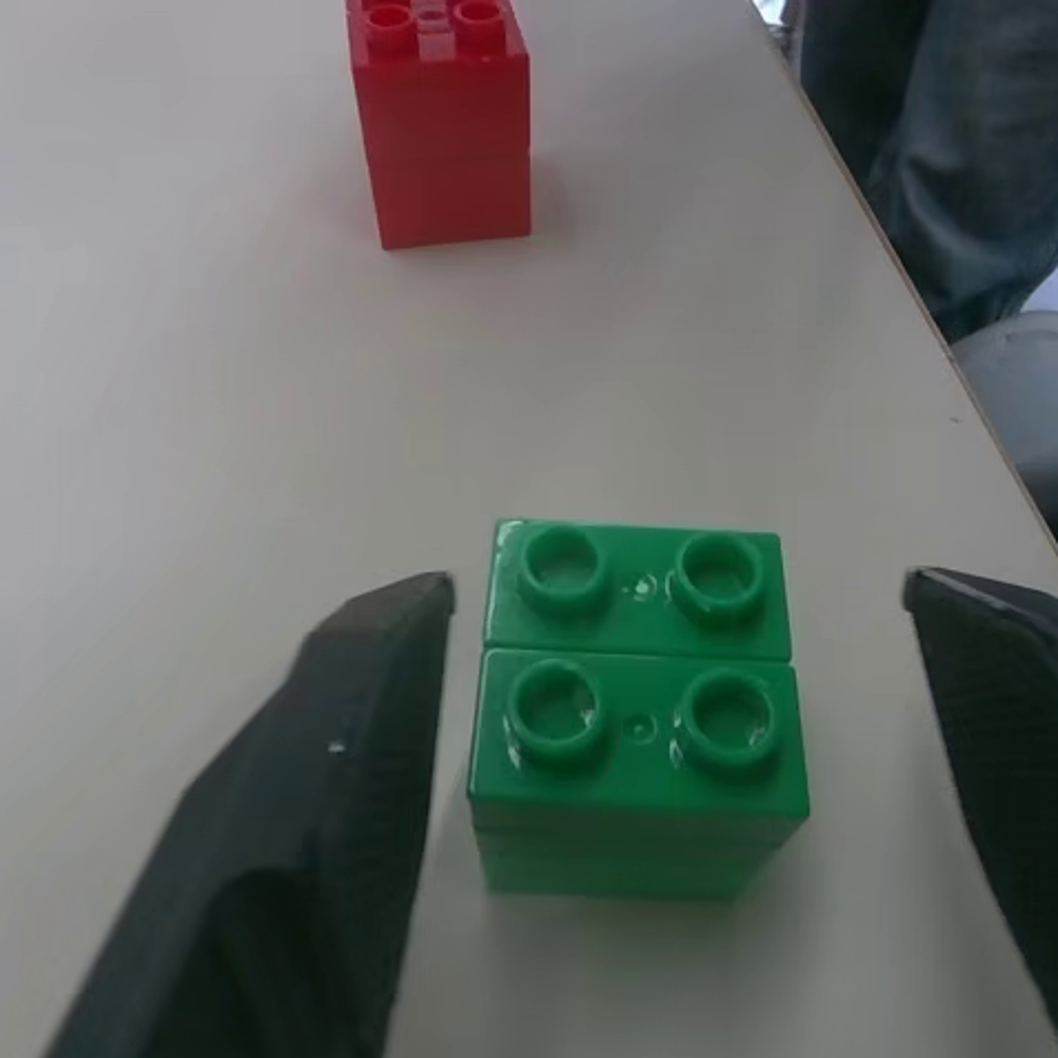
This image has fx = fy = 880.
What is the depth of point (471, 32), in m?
0.161
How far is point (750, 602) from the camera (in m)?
0.098
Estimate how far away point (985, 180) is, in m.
0.637
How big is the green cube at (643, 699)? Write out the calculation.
Real size ≈ 4.5 cm
Edge pixels: (634, 894), (651, 528)
Apparent size = √((651 - 634)² + (894 - 528)²) = 366 px
